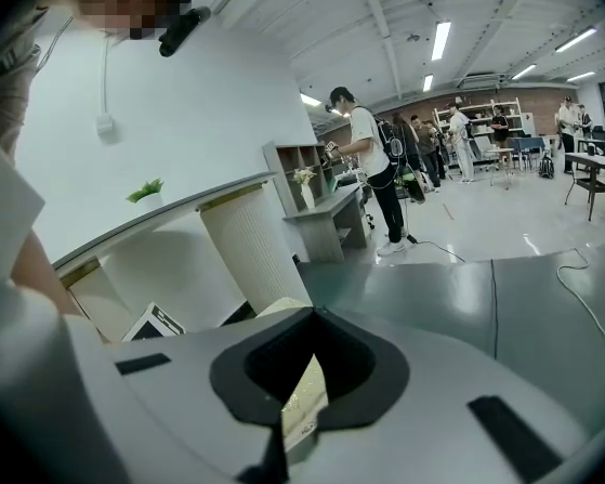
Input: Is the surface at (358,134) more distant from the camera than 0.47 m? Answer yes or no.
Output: yes
